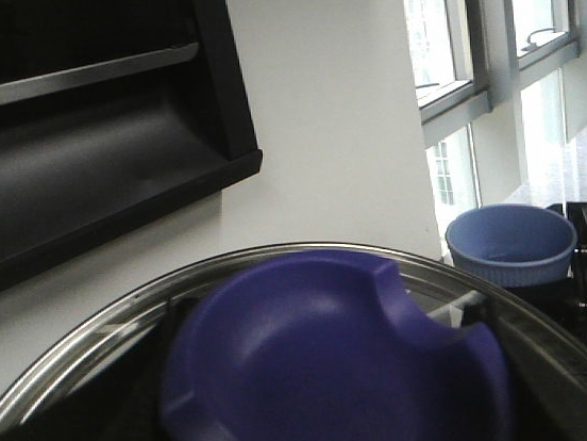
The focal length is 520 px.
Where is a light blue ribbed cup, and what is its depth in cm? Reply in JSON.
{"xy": [513, 245], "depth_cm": 41.2}
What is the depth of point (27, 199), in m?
0.365
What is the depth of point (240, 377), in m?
0.090
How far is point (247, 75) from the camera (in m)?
0.549
